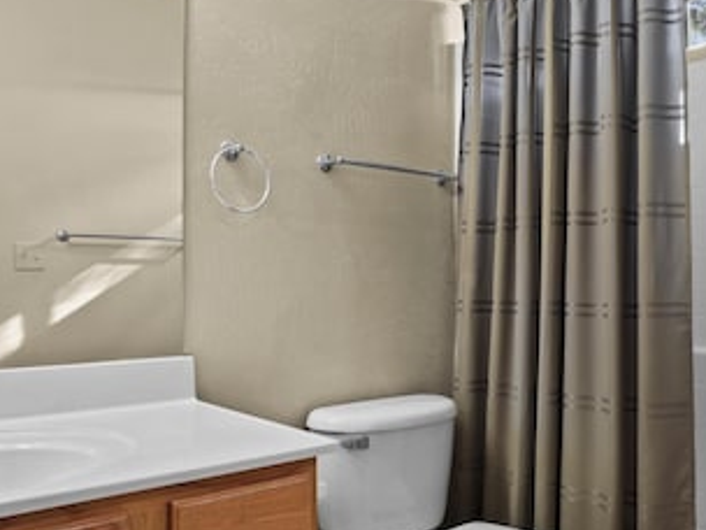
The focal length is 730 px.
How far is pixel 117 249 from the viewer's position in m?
1.59

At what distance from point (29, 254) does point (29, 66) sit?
39cm

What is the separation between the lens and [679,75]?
1.82 meters

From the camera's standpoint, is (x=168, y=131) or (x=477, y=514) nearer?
(x=168, y=131)

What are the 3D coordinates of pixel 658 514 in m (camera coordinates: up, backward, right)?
(-0.61, -1.75, 0.74)

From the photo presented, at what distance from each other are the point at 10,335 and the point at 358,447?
33.8 inches

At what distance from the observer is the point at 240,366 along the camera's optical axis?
1.80 meters

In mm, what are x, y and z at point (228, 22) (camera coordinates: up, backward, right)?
(592, -1806, -306)

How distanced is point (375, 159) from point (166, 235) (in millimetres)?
719

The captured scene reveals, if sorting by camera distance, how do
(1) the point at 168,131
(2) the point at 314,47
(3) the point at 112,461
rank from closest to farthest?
(3) the point at 112,461 → (1) the point at 168,131 → (2) the point at 314,47

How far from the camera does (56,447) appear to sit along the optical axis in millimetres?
1243

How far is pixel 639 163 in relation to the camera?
1.83 meters

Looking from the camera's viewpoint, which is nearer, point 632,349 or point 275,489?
point 275,489

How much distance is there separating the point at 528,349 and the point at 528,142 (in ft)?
1.91

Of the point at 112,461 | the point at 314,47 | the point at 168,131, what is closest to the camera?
the point at 112,461

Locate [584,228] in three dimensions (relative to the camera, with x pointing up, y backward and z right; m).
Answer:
(0.09, -1.92, 0.61)

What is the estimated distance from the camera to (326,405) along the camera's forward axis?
1974 mm

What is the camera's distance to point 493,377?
209 centimetres

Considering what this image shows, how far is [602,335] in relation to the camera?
1.87 metres

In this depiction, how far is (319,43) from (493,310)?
890 millimetres

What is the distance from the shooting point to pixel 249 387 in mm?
1815

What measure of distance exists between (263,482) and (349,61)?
1.29 metres

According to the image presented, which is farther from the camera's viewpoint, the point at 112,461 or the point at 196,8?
the point at 196,8
